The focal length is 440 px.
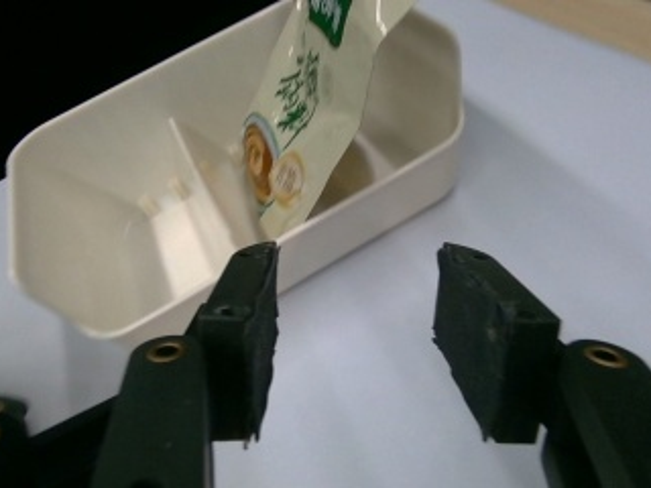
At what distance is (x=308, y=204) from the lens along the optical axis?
21.6 centimetres

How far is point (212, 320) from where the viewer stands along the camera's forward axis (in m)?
0.071

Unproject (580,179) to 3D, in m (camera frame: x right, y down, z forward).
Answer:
(0.147, -0.037, 0.257)

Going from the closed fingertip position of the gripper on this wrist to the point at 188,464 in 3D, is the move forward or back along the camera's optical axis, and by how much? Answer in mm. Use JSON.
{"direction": "back", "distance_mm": 64}

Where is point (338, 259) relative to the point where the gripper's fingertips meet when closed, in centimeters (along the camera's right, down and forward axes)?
(0.2, 0.3, 15.2)

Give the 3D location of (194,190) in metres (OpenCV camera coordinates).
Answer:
(-0.098, -0.040, 0.327)

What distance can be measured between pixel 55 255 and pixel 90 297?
0.028 m

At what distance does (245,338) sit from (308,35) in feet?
0.621

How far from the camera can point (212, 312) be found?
7.3 centimetres

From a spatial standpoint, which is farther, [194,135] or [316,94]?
[194,135]

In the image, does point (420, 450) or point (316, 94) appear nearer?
point (420, 450)

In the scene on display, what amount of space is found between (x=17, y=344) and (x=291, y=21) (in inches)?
10.78

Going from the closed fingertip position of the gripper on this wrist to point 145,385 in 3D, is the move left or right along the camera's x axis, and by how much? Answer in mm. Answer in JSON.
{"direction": "left", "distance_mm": 31}

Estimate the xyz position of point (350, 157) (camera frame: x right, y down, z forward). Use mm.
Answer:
(18, -61, 312)

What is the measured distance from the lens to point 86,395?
0.830ft

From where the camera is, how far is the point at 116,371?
0.846 ft

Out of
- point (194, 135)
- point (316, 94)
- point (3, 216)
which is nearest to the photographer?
point (316, 94)

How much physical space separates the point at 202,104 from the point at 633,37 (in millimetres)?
340

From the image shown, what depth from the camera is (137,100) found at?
27.4 centimetres

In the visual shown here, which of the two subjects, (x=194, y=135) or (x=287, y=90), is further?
(x=194, y=135)

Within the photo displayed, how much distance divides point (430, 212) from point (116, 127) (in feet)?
0.671

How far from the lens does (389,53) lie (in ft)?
0.898

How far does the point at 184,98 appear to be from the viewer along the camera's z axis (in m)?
0.286

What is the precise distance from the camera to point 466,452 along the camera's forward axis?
0.188 m

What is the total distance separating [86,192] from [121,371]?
12.2 cm

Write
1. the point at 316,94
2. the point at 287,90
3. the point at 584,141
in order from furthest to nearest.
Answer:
the point at 584,141 → the point at 287,90 → the point at 316,94

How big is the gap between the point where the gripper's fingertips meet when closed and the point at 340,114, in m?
0.109
